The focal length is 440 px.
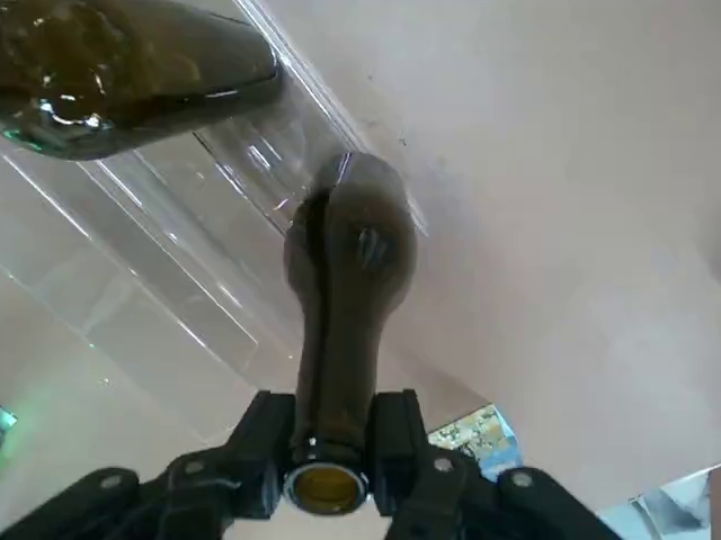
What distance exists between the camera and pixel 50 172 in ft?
1.413

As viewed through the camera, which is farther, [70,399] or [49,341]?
[70,399]

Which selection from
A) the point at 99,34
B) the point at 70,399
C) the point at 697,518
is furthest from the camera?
the point at 697,518

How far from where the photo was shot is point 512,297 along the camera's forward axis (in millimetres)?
461

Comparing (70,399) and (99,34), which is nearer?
(99,34)

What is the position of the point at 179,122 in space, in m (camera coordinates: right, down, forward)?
(-0.093, -0.077, 0.218)

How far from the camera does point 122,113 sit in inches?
6.75

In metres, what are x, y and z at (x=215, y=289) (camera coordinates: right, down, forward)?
(-0.162, 0.016, 0.475)

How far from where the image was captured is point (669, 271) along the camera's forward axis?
1.444ft

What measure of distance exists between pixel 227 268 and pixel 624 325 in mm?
432

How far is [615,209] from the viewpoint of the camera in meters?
0.417

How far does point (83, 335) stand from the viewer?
50.9 centimetres

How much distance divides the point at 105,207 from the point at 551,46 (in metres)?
0.448

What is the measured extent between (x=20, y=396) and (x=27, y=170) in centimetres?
30.5

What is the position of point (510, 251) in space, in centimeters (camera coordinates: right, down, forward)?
(14.9, -2.4, 44.0)

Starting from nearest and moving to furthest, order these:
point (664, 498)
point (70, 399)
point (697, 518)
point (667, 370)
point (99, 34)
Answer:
point (99, 34)
point (667, 370)
point (70, 399)
point (697, 518)
point (664, 498)

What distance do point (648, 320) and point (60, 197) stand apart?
62.9cm

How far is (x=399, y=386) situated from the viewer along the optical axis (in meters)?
0.514

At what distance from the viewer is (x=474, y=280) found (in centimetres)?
45.5

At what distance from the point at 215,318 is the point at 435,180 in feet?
0.929

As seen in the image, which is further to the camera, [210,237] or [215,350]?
[215,350]

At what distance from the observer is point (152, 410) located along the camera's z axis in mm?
549

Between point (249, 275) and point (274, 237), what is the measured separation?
0.052 m
